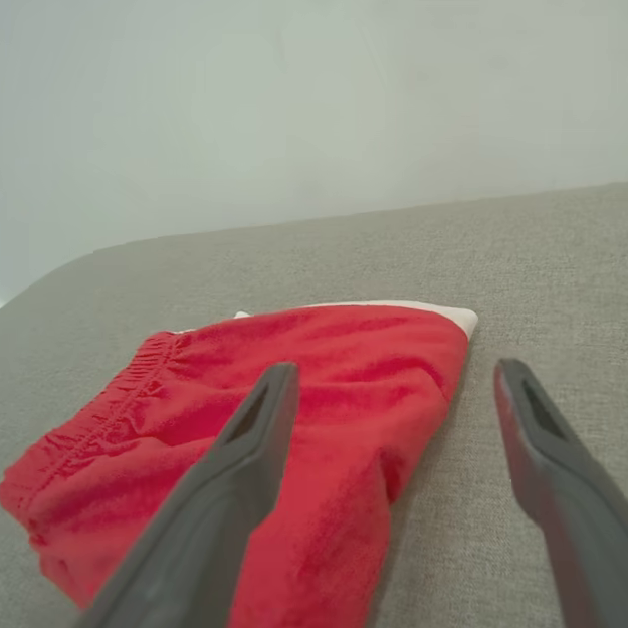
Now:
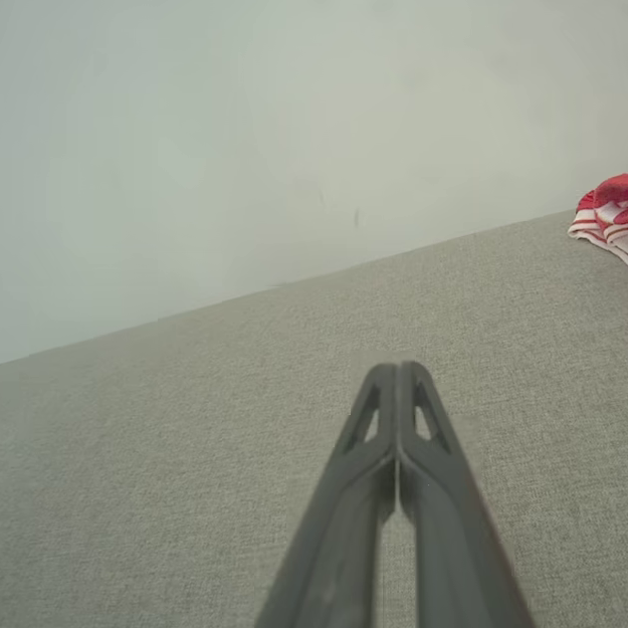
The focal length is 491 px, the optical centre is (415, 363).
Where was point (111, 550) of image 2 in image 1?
hidden
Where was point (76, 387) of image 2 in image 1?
[234, 300]
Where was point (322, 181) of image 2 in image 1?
[532, 67]
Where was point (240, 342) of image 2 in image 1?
[436, 283]
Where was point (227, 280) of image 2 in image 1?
[388, 180]
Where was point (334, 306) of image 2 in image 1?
[566, 255]
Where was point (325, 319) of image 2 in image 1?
[555, 272]
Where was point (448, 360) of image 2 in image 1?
out of view
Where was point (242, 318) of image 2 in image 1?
[432, 245]
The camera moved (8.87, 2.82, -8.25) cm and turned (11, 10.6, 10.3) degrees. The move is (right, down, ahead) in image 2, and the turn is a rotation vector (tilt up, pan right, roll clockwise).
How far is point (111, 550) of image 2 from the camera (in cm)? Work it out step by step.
In image 1: hidden, so can't triangulate
Estimated depth ~ 23.6 cm
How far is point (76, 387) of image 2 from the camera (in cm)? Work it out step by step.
In image 1: (234, 300)
Lens distortion: small
Without the rotation = (234, 300) rotated by (-11, -10.6, -10.3) degrees = (121, 438)
Disparity in y = 438 - 387 = 51 px
Pixels from centre = 438 - 363 = 75 px
Depth = (focal length * move down - pixels from centre * move ahead) / disparity = (491 * 2.82 - 75 * (-8.25)) / 51 = (1384.62 - (-618.75)) / 51 = 2003.37 / 51 = 39.3 cm
